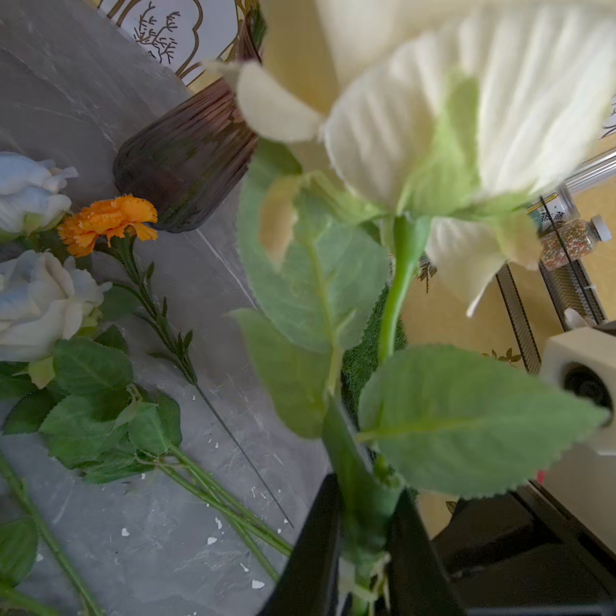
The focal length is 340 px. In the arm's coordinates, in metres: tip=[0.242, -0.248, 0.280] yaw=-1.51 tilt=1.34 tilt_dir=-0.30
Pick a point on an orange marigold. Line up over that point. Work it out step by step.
Orange marigold: pixel (105, 222)
Where the gripper would land: (16, 547)
Gap right in the picture ≈ -0.053 m, ignoring height (the point only appears right of the landing spot because of the viewpoint)
Gap up in the picture ≈ 0.206 m
Picture right, in the arm's axes = (cos(yaw), sin(yaw)) = (cos(-1.51), sin(-1.51)) = (0.061, -0.998)
Picture up, in the arm's axes = (-sin(yaw), cos(yaw)) = (0.998, 0.061)
Move = gap right × picture right + gap up × picture up = -0.053 × (0.061, -0.998) + 0.206 × (0.998, 0.061) = (0.202, 0.065) m
Goal = tip + move = (0.242, -0.248) + (0.202, 0.065) = (0.444, -0.183) m
Length of the move = √(0.202² + 0.065²) = 0.212 m
Lined up before moving (within 0.02 m)? 0.212 ≥ 0.02, so no
